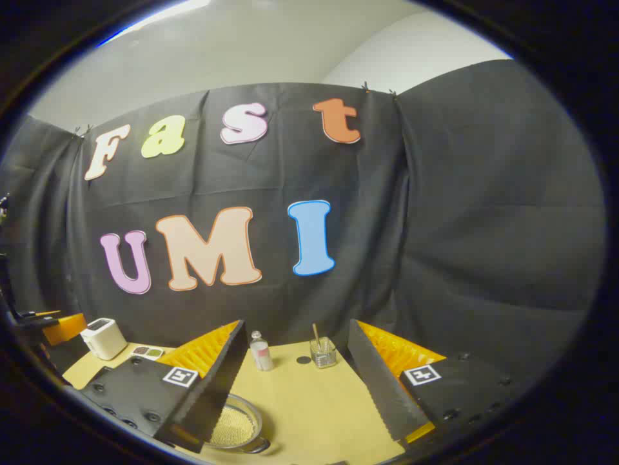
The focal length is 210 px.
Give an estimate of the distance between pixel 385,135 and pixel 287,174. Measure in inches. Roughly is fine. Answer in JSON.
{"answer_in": 22}
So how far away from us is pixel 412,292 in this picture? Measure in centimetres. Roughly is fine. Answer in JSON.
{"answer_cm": 82}
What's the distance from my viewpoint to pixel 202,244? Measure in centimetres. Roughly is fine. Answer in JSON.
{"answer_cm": 69}
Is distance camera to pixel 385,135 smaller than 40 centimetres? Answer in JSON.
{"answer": false}
